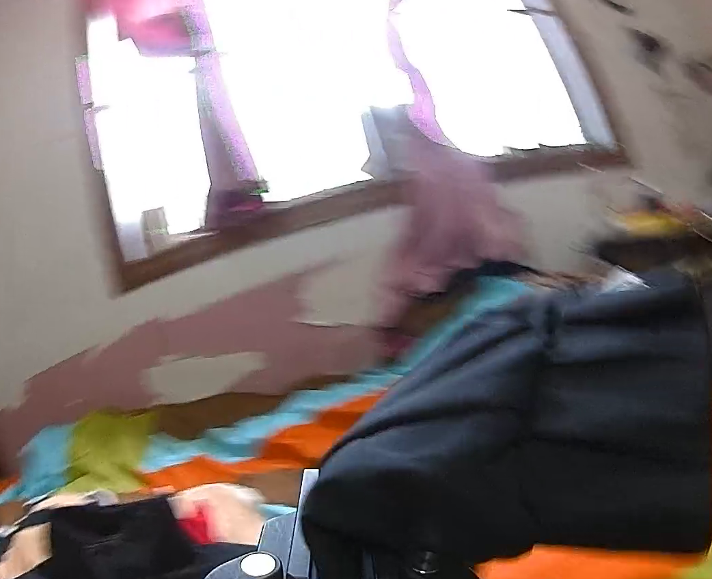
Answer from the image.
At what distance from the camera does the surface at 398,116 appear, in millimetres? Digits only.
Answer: 1207
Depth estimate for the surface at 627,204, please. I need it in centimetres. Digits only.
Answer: 117.8
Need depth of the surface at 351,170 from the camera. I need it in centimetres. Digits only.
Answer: 124.0
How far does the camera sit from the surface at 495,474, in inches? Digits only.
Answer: 3.5
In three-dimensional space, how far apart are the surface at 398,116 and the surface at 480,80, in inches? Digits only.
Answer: 14.9
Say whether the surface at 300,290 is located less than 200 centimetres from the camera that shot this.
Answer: Yes.
